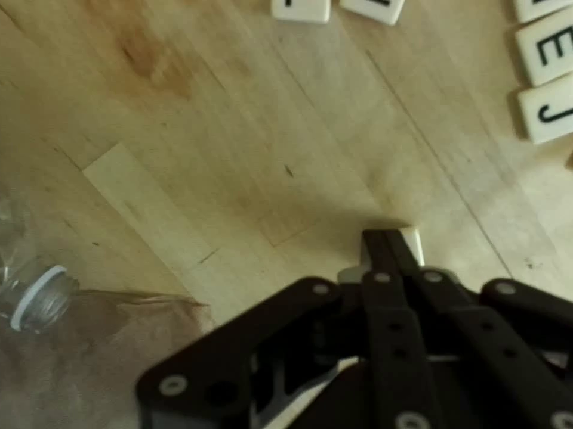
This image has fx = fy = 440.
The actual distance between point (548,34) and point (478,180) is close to 5.1 centimetres.
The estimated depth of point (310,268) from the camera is 18.5 centimetres.
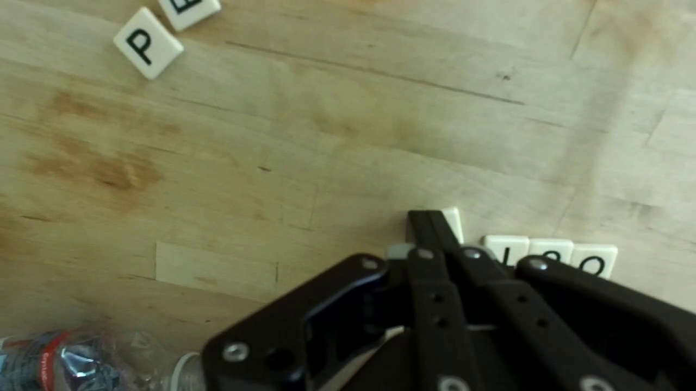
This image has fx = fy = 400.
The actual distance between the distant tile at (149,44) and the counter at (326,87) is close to 6.7 centimetres.
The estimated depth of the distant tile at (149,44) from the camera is 14.7 centimetres.
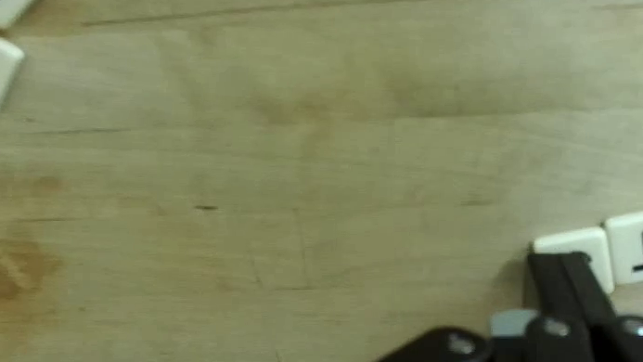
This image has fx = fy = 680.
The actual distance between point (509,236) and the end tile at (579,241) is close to 1.8 centimetres.
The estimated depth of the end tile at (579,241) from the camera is 16.7 centimetres.
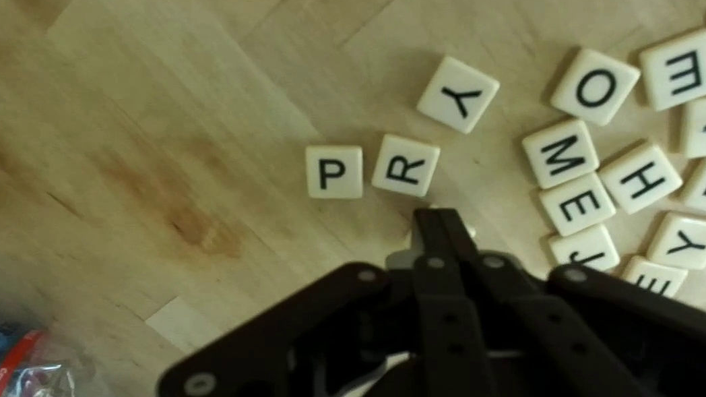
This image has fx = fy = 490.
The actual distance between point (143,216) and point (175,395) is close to 11.9 centimetres.
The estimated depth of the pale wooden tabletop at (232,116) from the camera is 16.5 centimetres.
